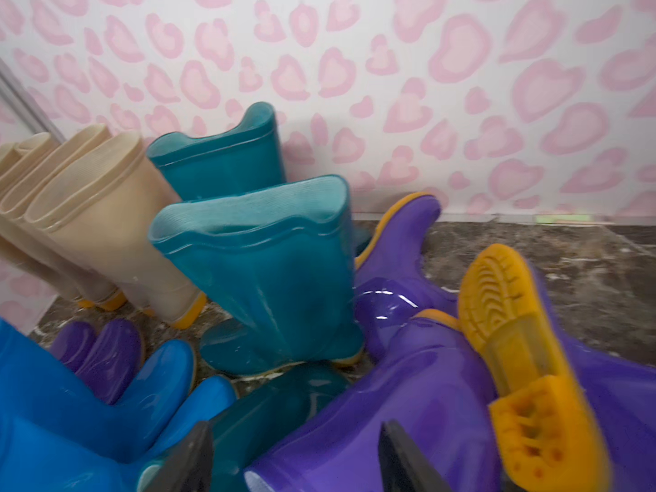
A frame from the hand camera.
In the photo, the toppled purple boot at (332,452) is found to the right of the gripper.
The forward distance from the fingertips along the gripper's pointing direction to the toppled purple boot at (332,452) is 0.083 m.
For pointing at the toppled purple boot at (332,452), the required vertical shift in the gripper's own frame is down.
